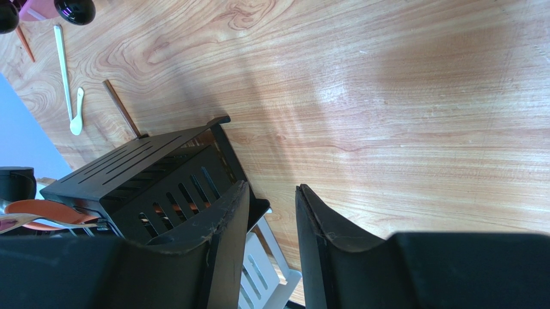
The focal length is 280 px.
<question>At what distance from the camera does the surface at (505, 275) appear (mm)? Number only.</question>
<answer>31</answer>
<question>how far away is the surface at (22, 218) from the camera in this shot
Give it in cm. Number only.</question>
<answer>19.4</answer>
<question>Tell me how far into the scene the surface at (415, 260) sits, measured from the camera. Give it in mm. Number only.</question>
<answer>32</answer>
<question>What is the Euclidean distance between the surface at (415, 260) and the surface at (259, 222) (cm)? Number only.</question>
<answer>29.2</answer>
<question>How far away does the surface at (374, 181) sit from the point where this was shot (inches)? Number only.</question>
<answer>8.3</answer>
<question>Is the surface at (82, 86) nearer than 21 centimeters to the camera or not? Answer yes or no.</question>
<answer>no</answer>
